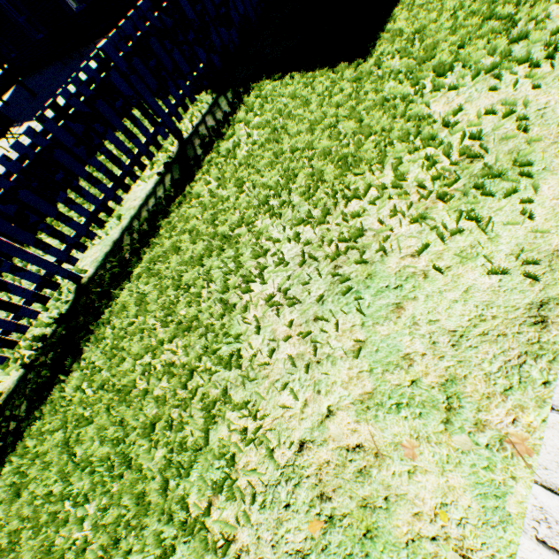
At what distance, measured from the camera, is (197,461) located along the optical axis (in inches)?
80.5

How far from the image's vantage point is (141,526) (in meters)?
1.96

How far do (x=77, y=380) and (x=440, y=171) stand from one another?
3.96 metres

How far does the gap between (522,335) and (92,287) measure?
4.39 meters

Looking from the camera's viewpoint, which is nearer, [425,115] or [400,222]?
[400,222]

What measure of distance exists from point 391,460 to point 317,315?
97 centimetres

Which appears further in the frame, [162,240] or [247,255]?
[162,240]

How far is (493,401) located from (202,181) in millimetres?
3585

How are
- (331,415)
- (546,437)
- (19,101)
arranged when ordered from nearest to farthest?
(546,437), (331,415), (19,101)

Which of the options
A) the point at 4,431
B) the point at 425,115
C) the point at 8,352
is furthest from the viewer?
the point at 8,352

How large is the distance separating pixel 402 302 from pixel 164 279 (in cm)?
239

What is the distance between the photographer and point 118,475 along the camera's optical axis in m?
2.22

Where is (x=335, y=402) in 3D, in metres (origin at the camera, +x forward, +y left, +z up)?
(1.85, -0.37, -0.80)

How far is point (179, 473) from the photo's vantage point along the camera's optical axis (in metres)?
2.04

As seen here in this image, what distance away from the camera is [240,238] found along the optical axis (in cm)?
293

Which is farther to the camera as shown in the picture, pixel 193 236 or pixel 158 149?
pixel 158 149

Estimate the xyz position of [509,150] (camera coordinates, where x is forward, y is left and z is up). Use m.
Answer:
(2.10, -1.71, 0.96)

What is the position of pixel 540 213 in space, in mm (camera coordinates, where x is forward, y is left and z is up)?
(1829, -1685, 427)

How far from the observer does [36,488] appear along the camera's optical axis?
8.34ft

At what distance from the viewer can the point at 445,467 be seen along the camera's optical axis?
1.49 m

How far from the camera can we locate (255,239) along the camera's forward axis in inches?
109

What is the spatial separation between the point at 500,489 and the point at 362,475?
2.14ft

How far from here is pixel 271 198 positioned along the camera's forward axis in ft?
9.82
